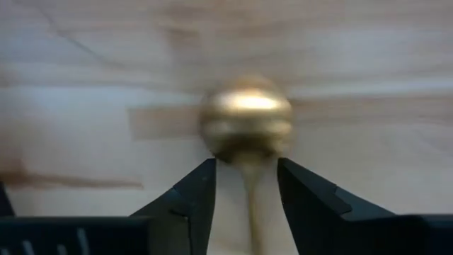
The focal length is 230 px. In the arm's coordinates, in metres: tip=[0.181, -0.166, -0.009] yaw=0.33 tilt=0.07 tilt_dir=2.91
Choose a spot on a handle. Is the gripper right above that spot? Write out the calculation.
Handle: at (253, 208)
Going straight down, the gripper lands at: (249, 169)
Offset right in the image ≈ 0.003 m
Offset up in the image ≈ -0.024 m
Image right, in the arm's axes = (cos(yaw), sin(yaw)) = (cos(0.33), sin(0.33)) = (0.946, 0.324)
Image up, in the arm's axes = (-sin(yaw), cos(yaw)) = (-0.324, 0.946)
Move = offset right · image right + offset up · image up = 0.003 · (0.946, 0.324) + (-0.024) · (-0.324, 0.946) = (0.011, -0.022) m
Goal = tip + move = (0.181, -0.166) + (0.011, -0.022) = (0.192, -0.188) m
Distance to move = √(0.011² + (-0.022)²) = 0.025 m
Lined up (within 0.02 m)? 0.025 ≥ 0.02, so no
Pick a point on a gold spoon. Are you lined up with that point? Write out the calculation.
Gold spoon: at (246, 117)
Going straight down, the gripper lands at: (249, 169)
Offset right in the image ≈ -0.001 m
Offset up in the image ≈ 0.027 m
Image right, in the arm's axes = (cos(yaw), sin(yaw)) = (cos(0.33), sin(0.33)) = (0.946, 0.324)
Image up, in the arm's axes = (-sin(yaw), cos(yaw)) = (-0.324, 0.946)
Move = offset right · image right + offset up · image up = -0.001 · (0.946, 0.324) + 0.027 · (-0.324, 0.946) = (-0.010, 0.025) m
Goal = tip + move = (0.181, -0.166) + (-0.010, 0.025) = (0.171, -0.141) m
Distance to move = √((-0.010)² + 0.025²) = 0.027 m
Lined up (within 0.02 m)? 0.027 ≥ 0.02, so no
